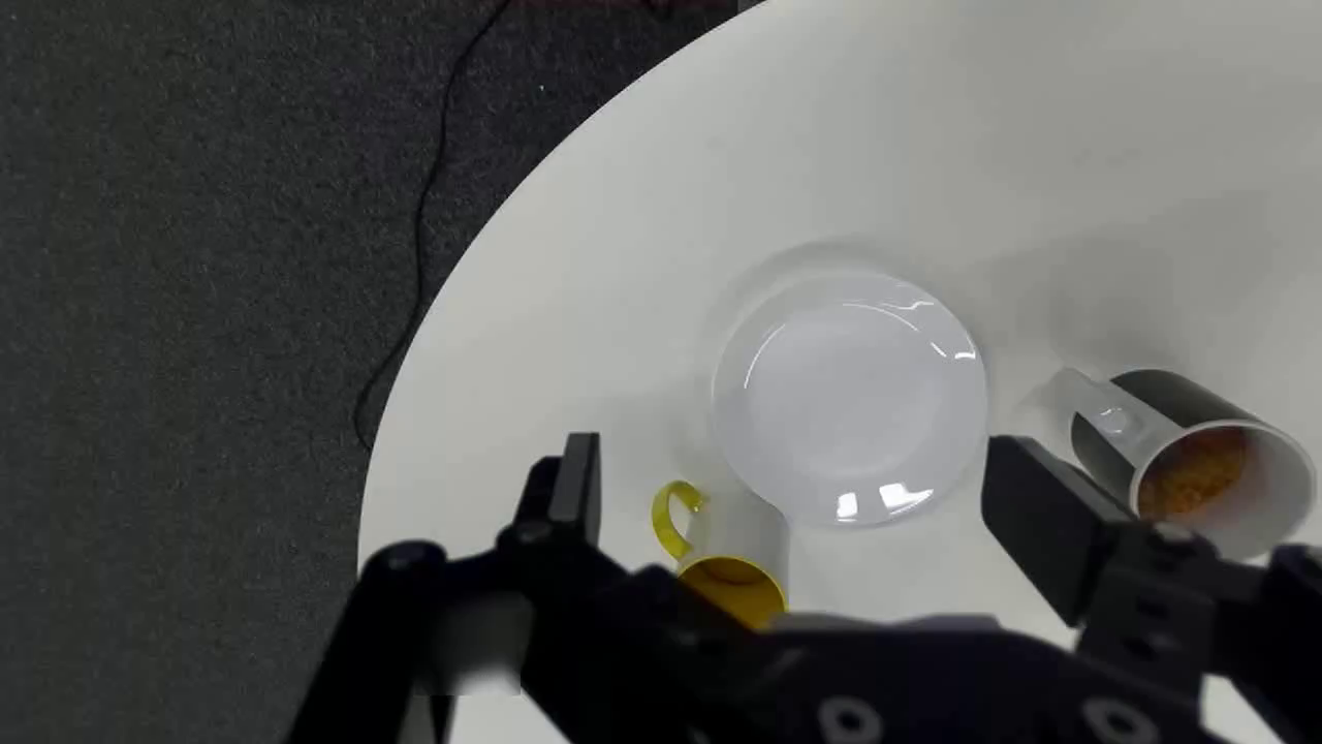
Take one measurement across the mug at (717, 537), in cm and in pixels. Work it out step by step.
Real size ~ 10.7 cm
Edge pixels: (654, 496), (785, 583)
Size in the image = sqrt((785 - 654)**2 + (583 - 496)**2) = 157 px
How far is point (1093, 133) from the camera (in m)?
0.437
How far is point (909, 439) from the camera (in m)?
0.511
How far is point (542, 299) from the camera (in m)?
0.539
